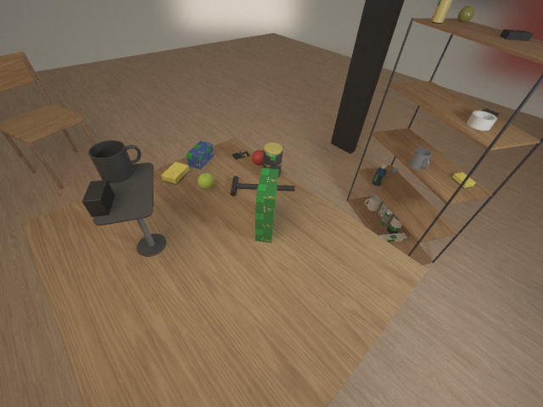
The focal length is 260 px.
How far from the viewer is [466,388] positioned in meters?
1.278

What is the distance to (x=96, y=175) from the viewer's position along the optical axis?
7.381 ft

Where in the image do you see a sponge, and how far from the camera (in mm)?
[176, 173], 1172 mm

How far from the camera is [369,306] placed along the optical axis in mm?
816

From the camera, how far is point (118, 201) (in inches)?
27.92

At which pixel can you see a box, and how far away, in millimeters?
[98, 198], 634 millimeters

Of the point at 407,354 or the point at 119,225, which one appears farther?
the point at 407,354

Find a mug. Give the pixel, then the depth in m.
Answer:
[114, 164], 0.724 m

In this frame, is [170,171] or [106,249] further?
[170,171]

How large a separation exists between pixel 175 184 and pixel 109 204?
492 millimetres

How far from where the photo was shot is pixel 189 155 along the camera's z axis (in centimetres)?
121.8

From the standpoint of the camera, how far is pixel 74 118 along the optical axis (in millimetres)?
2022

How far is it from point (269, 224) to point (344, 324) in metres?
0.385

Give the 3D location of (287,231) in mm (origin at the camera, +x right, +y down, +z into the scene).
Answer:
(61, 108, 1015)

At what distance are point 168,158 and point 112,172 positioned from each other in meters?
1.864

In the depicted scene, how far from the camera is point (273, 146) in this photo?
1.160 meters

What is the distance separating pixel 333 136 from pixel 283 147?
54.7cm

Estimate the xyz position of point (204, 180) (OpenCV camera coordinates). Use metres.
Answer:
(-0.285, -0.100, 1.113)

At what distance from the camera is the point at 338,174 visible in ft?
8.022

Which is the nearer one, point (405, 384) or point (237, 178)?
point (237, 178)
